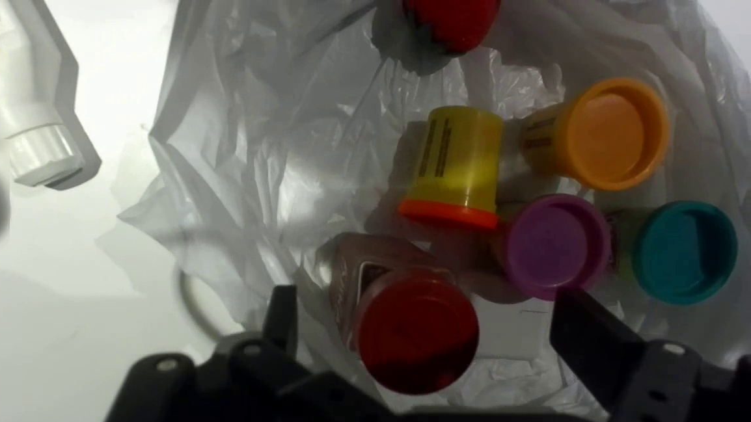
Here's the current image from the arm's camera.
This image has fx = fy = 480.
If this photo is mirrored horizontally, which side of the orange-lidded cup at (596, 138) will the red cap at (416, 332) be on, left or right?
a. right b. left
a. right
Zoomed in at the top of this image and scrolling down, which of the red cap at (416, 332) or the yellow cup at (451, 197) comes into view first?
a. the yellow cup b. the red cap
a. the yellow cup
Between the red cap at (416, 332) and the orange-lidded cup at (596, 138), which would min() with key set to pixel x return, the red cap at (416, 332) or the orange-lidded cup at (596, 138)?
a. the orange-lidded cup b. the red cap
b. the red cap
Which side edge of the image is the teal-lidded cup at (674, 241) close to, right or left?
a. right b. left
a. right
